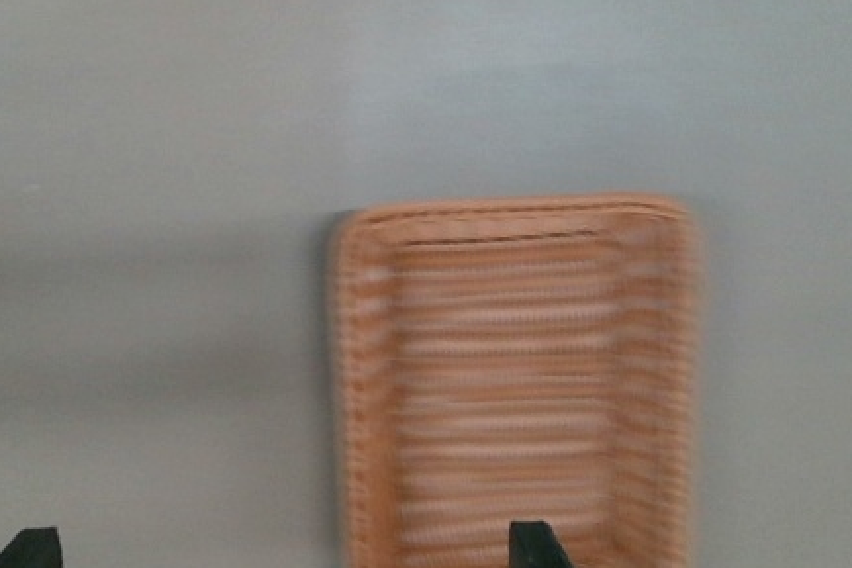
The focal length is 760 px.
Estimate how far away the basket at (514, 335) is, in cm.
53.0
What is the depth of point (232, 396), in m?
0.592
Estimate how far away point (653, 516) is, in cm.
55.8
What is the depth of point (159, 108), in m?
0.561
